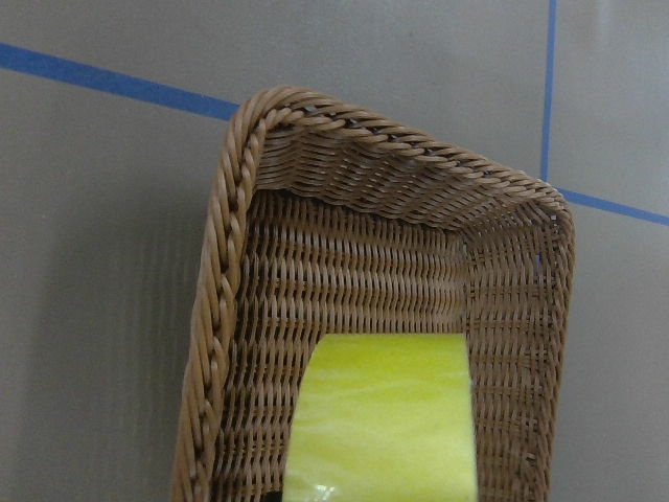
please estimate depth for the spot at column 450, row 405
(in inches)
About 5.5 inches from the camera.
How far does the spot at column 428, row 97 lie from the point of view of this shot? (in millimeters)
The spot at column 428, row 97 sits about 347 millimeters away.
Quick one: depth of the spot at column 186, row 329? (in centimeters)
Estimated at 25.3 centimeters.
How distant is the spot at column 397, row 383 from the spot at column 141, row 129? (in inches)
Close to 7.0 inches.
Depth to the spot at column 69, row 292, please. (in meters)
0.223 meters or so.
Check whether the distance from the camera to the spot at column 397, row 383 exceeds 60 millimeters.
yes
